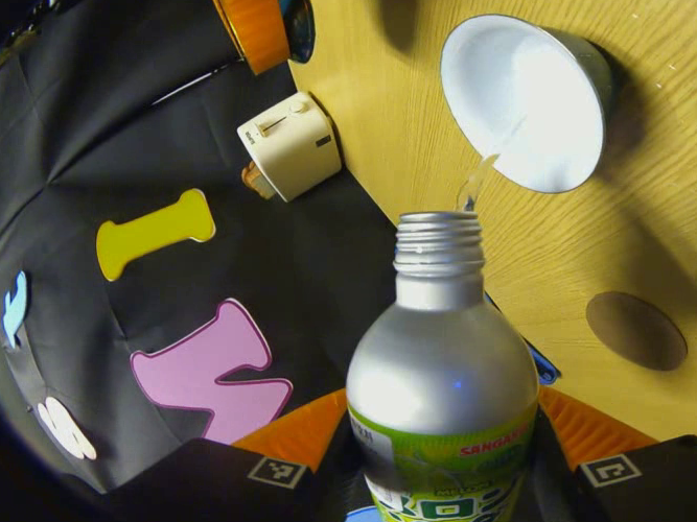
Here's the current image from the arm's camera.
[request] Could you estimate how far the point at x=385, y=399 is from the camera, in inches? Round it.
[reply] It's 3 in away.
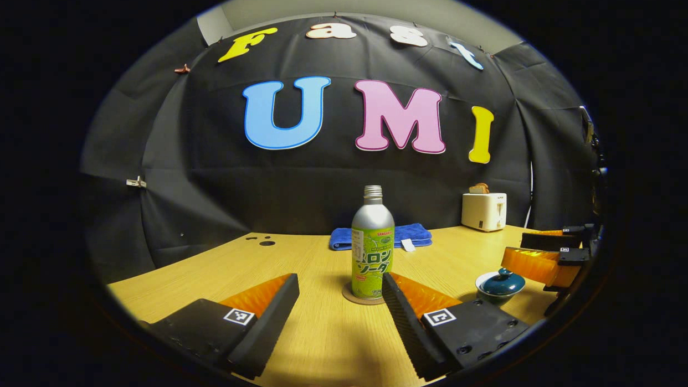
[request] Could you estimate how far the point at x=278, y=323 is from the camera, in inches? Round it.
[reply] It's 3 in away.
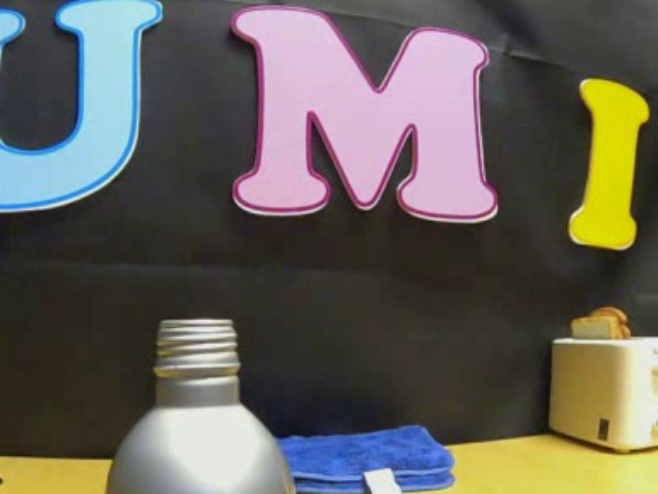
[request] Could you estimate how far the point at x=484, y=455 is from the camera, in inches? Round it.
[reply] It's 27 in away.
